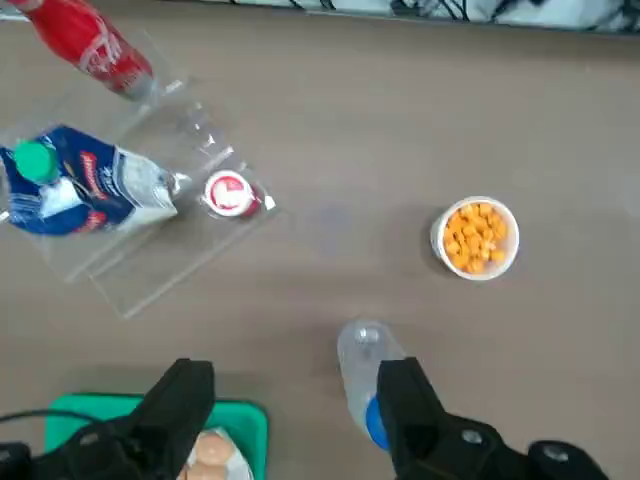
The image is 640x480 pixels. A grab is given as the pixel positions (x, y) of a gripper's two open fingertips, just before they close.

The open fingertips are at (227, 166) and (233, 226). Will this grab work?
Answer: Yes

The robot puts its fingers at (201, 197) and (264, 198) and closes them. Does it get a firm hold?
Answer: Yes

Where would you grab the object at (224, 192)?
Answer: [[225, 222], [241, 168]]

